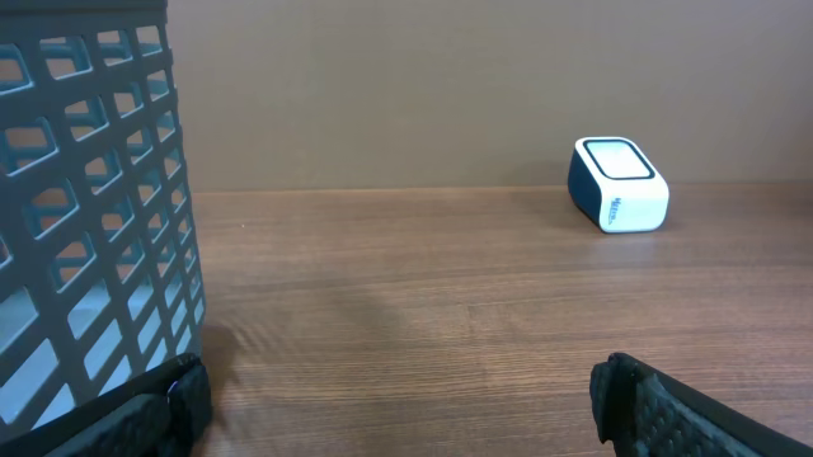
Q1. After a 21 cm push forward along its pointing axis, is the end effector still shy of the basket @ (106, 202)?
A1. No

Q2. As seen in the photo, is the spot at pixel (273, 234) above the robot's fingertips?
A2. Yes

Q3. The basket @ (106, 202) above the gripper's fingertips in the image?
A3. Yes

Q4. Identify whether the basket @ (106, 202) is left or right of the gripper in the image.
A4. Left

